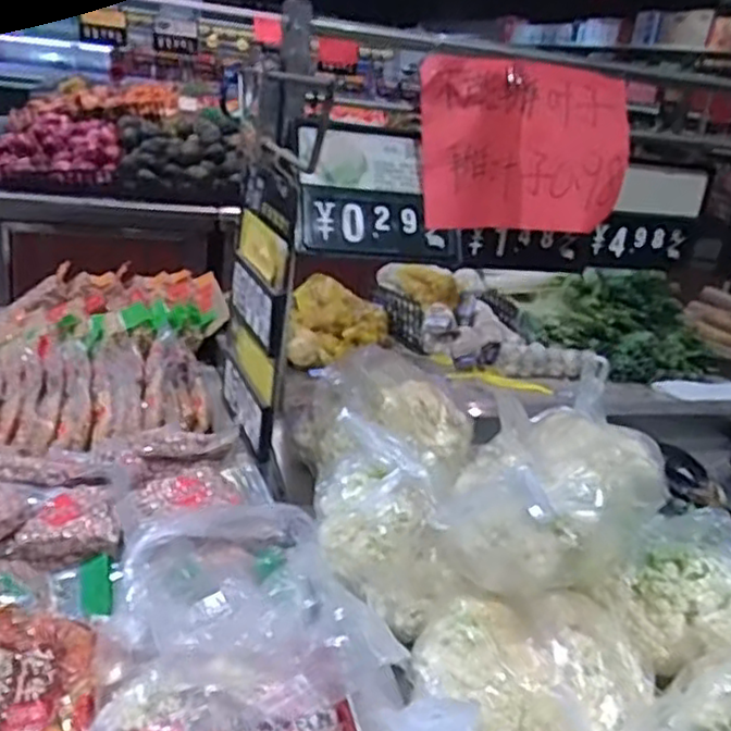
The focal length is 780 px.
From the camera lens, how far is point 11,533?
828 mm

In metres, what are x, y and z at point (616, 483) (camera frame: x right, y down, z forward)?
(0.214, 0.101, 0.666)

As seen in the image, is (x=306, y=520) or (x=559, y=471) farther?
(x=306, y=520)

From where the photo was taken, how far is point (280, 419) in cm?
105.9

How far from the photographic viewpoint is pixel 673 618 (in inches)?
28.30

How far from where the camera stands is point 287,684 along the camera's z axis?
67.6cm

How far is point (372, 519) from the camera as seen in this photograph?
2.535ft

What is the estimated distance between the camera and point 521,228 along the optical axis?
102.9 cm

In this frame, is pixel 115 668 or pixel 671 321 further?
pixel 671 321

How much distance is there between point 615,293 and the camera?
1.685m

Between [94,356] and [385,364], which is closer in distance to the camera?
[385,364]

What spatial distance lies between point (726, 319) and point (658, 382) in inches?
22.23

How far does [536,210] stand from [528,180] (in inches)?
1.60

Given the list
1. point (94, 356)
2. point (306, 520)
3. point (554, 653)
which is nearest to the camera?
point (554, 653)

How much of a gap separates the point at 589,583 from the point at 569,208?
48.9 cm

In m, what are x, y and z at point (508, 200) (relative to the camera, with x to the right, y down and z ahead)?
(0.187, -0.215, 1.020)

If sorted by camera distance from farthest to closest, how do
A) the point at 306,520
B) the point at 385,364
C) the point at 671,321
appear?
the point at 671,321, the point at 385,364, the point at 306,520

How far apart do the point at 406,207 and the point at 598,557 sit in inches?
18.19

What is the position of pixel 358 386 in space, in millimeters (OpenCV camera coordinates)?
(-9, 26, 958)

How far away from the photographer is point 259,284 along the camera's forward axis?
35.18 inches

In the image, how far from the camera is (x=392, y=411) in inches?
37.39

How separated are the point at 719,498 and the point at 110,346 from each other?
102.9 centimetres

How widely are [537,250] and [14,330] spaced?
3.434 feet
